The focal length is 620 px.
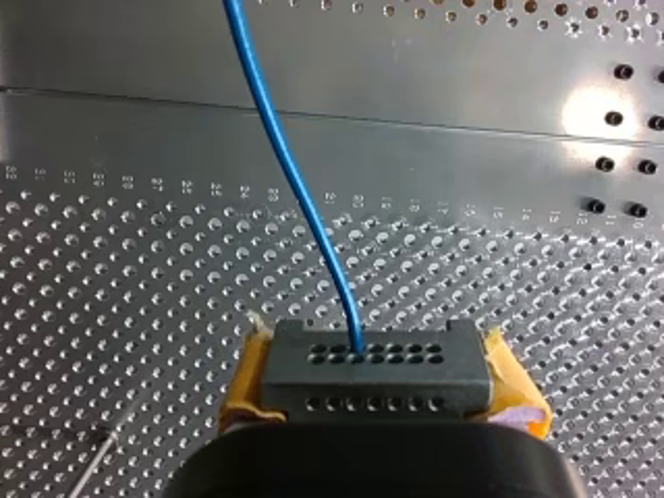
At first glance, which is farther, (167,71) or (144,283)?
(144,283)

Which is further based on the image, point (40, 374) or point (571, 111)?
point (40, 374)

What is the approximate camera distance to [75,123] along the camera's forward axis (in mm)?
434

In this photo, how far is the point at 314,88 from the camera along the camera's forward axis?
1.376 ft

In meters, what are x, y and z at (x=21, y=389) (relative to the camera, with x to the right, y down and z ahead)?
(-0.237, 0.108, 0.492)

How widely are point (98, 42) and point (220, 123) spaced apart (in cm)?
9.1

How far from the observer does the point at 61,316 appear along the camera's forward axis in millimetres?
473

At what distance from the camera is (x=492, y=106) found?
417mm

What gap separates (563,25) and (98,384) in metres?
0.420

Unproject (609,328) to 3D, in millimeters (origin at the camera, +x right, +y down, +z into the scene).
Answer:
(208, 60, 458)

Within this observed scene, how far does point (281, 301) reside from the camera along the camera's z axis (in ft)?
1.519

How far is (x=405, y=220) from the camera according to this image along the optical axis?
0.442m

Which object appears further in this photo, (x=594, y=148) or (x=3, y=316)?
(x=3, y=316)

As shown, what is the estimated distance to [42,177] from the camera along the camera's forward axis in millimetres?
445

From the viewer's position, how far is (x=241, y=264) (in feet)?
1.496

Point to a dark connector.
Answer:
(374,368)

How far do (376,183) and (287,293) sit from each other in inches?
4.12
